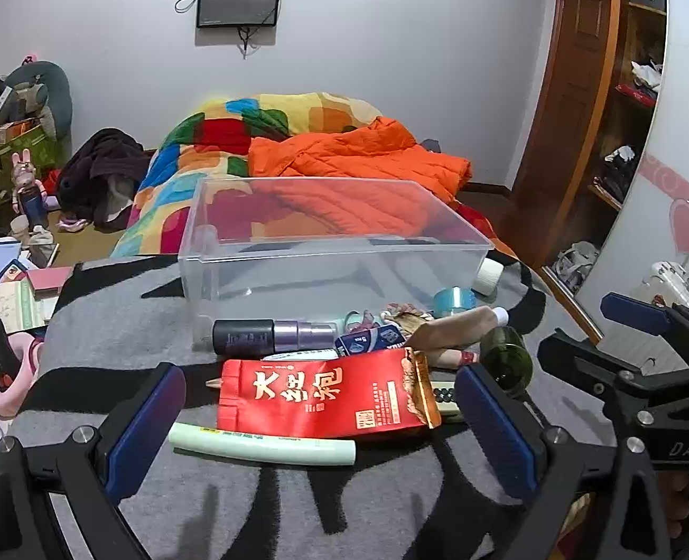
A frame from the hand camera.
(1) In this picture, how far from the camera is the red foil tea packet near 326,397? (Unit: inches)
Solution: ~7.5 in
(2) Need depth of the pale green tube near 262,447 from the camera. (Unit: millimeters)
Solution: ~158 mm
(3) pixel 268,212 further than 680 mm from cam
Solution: no
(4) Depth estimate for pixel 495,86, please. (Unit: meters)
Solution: ~1.781 m
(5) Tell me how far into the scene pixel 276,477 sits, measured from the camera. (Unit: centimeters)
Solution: ~15.5 cm
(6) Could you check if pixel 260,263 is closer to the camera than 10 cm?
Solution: no
